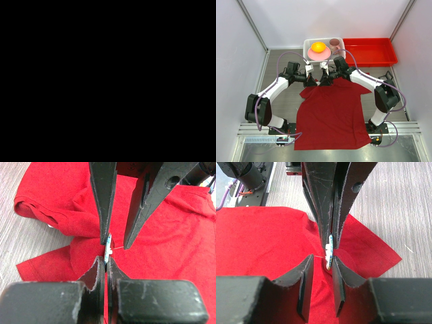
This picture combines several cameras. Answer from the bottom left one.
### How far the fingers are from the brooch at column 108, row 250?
approximately 2.3 cm

